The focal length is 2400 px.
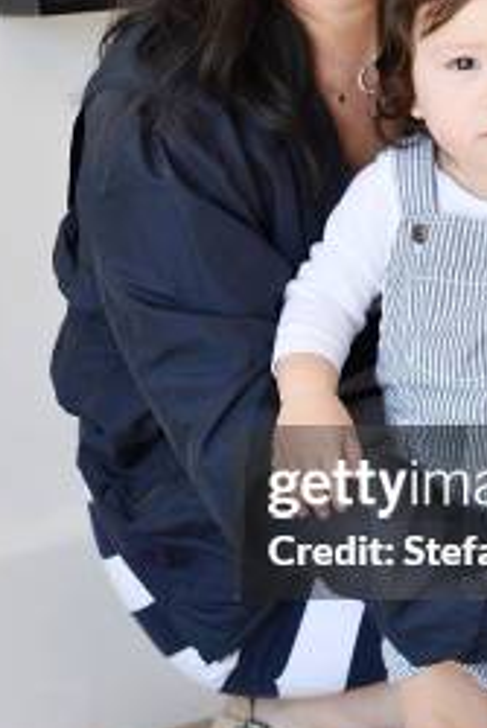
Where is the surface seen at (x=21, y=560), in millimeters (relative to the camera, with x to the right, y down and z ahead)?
(-229, 203, 2525)

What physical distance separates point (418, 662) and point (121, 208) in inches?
17.7

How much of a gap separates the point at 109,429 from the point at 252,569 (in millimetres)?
245

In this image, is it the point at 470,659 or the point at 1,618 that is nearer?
the point at 470,659

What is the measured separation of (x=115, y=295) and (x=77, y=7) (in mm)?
499

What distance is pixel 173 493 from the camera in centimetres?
214

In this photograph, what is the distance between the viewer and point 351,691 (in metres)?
2.21

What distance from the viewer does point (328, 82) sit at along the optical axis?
2.14 metres

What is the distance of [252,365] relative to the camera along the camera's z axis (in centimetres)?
193

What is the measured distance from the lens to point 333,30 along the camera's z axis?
7.02 ft

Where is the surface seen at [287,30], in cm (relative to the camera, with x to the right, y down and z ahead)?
(4, -29, 210)

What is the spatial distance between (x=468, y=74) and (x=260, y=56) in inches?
10.6

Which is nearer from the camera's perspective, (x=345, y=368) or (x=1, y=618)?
(x=345, y=368)

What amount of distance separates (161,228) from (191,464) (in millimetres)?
195

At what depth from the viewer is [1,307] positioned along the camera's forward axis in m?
2.48

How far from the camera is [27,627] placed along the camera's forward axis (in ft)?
8.31

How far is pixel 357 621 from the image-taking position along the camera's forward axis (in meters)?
2.07

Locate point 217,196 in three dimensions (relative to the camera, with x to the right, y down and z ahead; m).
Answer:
(-0.02, -0.14, 2.00)

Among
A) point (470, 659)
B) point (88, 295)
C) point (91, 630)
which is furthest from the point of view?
point (91, 630)

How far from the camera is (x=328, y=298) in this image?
194cm

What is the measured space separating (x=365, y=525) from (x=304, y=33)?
1.60 ft

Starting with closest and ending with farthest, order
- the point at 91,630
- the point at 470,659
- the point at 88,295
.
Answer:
1. the point at 470,659
2. the point at 88,295
3. the point at 91,630
